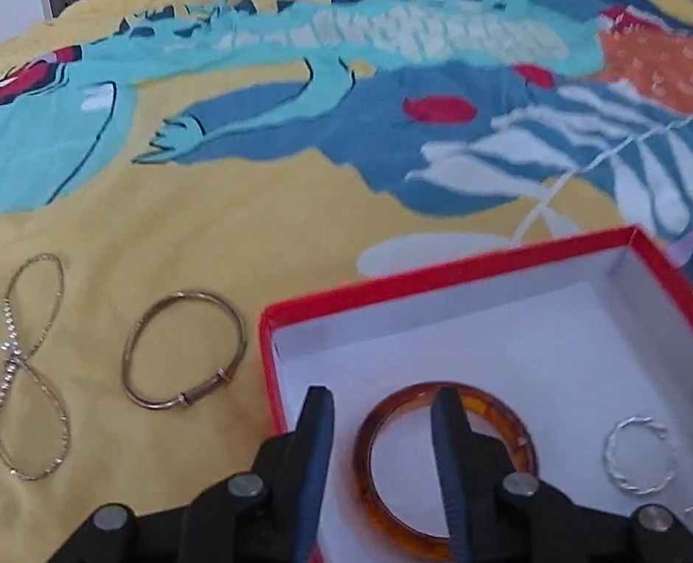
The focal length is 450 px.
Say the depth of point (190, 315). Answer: About 22.9 cm
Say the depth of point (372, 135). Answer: About 32.3 cm
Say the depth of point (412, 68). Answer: About 41.4 cm
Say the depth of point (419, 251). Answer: About 24.6 cm
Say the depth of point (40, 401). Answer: About 19.3 cm
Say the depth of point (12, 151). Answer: About 35.5 cm
